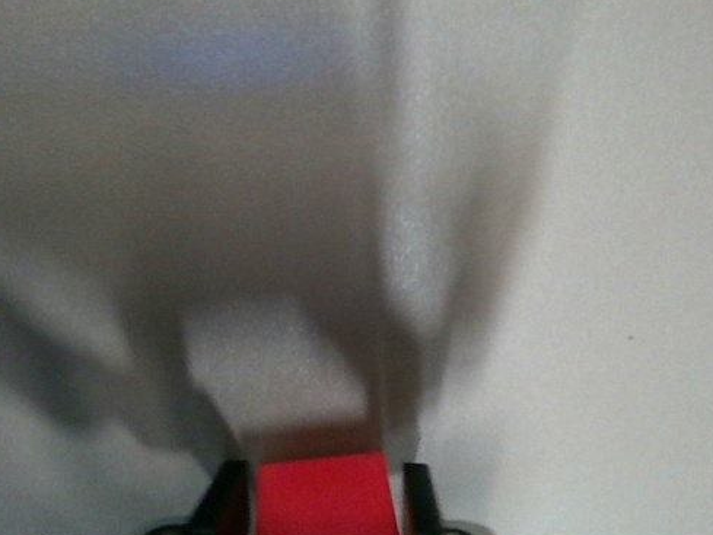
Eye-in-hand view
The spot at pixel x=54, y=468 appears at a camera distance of 14.3 centimeters.
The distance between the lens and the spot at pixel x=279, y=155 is 10.9 centimeters.
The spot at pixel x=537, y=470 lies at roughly 16.2 centimeters from the camera.
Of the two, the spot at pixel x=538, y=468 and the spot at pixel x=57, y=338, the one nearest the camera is the spot at pixel x=57, y=338.
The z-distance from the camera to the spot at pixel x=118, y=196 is 11.0 centimeters.
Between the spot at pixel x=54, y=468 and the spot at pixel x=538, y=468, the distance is 13.4 centimeters.
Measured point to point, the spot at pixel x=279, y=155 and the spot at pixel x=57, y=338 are 6.5 centimeters apart.
